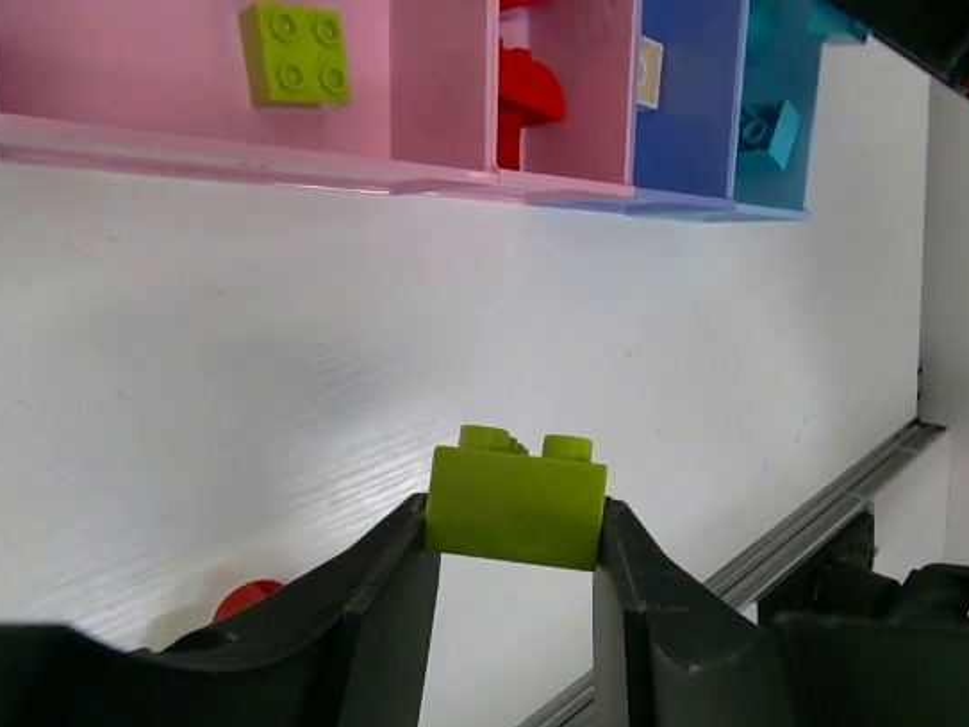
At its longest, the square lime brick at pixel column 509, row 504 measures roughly 3.2 cm.
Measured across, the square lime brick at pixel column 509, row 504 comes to 2.0 cm.
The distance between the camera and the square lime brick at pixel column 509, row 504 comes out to 12.8 cm.
